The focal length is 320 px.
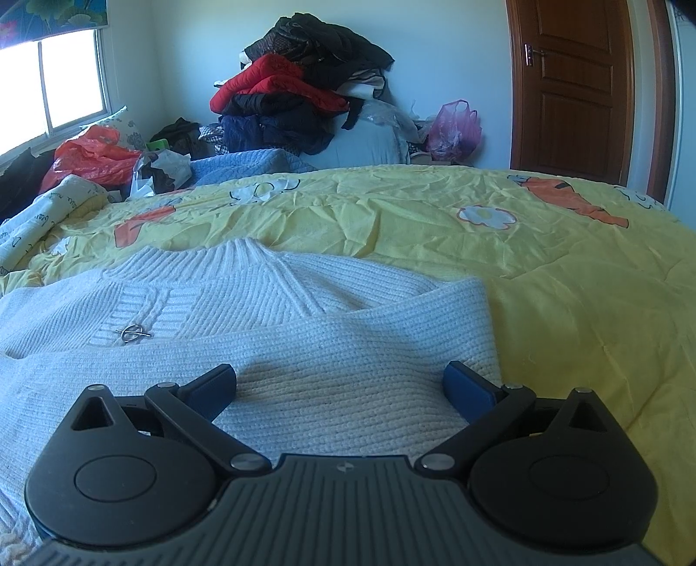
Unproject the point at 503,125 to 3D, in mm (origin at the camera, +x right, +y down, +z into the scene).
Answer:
(961, -1008, 1610)

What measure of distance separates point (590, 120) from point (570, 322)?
2.13m

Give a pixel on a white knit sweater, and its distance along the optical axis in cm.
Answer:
(270, 314), 19.1 cm

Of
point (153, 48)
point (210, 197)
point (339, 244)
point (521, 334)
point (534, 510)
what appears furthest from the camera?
point (153, 48)

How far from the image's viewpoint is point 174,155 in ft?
2.09

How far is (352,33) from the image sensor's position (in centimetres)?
144.0

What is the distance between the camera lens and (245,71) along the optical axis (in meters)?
1.22

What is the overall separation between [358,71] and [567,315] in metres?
1.72

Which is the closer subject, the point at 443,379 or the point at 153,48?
the point at 443,379

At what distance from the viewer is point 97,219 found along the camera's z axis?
0.47m

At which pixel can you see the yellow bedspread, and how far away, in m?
(543, 243), 0.235 m

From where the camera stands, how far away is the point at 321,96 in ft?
4.37

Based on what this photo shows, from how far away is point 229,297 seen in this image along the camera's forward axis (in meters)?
0.21

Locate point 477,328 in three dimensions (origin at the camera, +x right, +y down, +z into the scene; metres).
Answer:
(0.064, 0.018, 0.145)

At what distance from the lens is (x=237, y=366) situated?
0.15m

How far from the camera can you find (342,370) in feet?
0.47

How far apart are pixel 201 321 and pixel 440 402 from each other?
0.15 meters

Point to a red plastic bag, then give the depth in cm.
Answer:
[95,157], 62.1 cm

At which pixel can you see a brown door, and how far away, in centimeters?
(570,87), 129.5 centimeters

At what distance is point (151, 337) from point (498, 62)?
6.906 ft

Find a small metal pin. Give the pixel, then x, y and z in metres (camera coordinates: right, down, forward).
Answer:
(132, 333), at (-0.152, 0.030, 0.193)

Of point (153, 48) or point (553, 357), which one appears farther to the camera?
point (153, 48)
